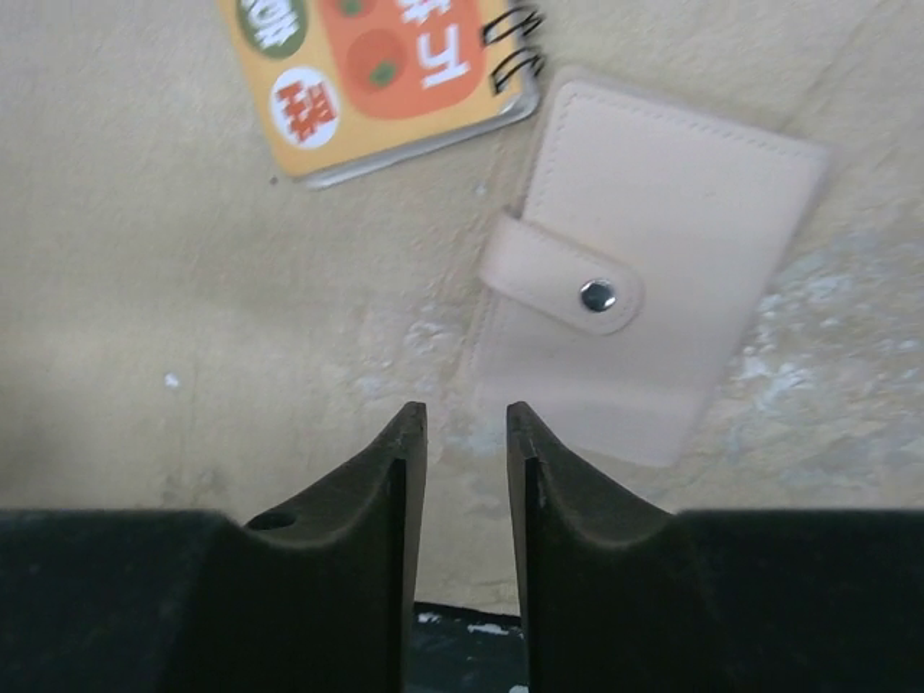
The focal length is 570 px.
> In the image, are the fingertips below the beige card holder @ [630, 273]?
yes
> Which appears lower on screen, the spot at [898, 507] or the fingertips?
the spot at [898, 507]
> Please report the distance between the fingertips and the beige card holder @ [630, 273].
6.3 cm
